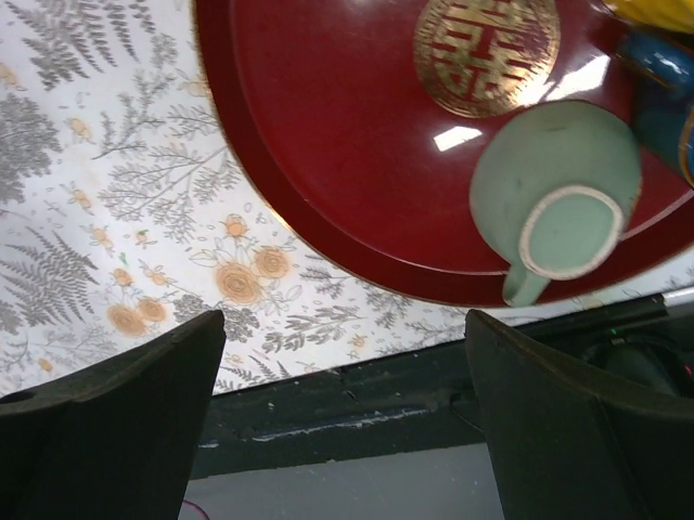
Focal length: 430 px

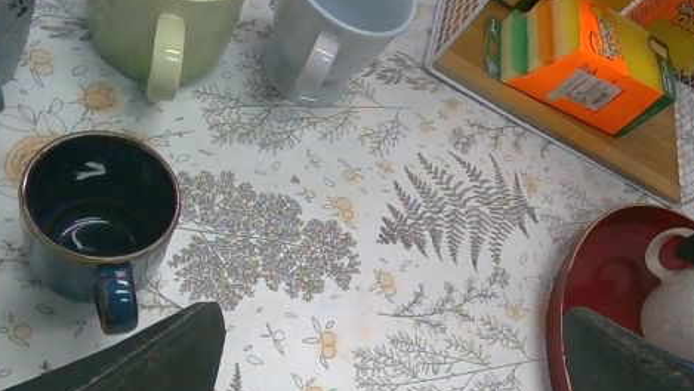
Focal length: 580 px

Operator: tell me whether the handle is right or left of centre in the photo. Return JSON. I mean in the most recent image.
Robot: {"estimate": "left"}
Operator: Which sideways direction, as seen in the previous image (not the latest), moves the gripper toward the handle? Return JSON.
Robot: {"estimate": "right"}
